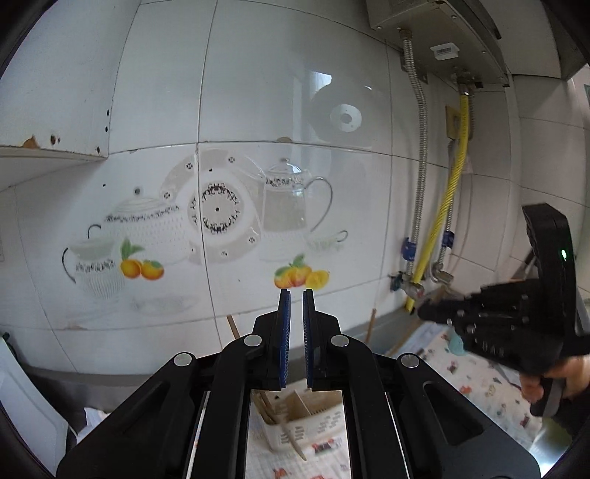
> Say the depth of the spot at pixel (x=160, y=383). Tell me briefly.
It's roughly 5.0 cm from the lens.
> Say the depth of the spot at pixel (x=370, y=418). Tell me briefly.
It's roughly 4.3 cm from the lens.
> Say the depth of the spot at pixel (x=337, y=311). Tell me briefly.
It's roughly 42.6 cm from the lens.
